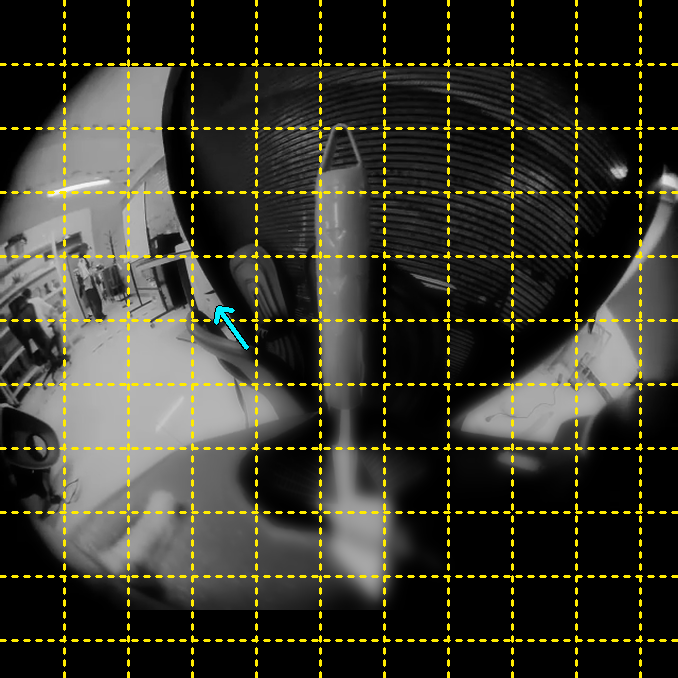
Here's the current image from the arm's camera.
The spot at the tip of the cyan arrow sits 1.62 m from the camera.
